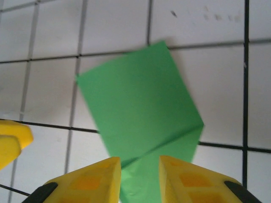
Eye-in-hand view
Prompt: How far forward is the green paper near (140,105), measured from the fingertips along where the gripper points?
Response: Close to 0.088 m.

Prompt: The green paper near (140,105) sideways from the fingers: how far?
Response: 0.003 m to the right to line up with the green paper near (140,105).

